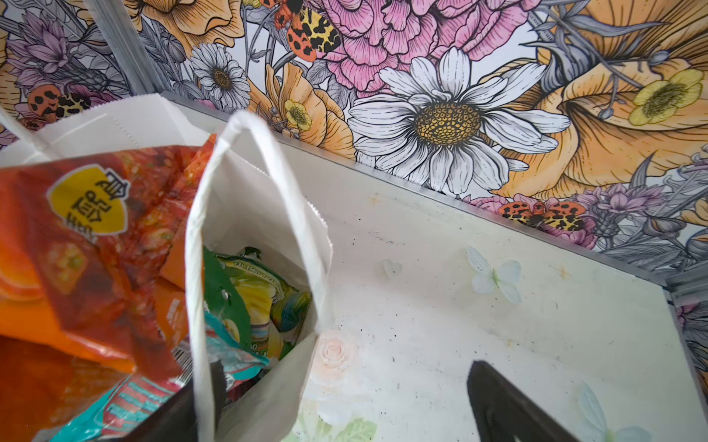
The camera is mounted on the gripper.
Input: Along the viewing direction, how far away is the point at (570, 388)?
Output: 36.7 cm
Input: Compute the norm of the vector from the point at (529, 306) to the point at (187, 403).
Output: 50.4 cm
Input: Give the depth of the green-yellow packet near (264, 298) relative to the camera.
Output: 24.3 cm
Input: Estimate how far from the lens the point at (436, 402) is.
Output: 33.4 cm
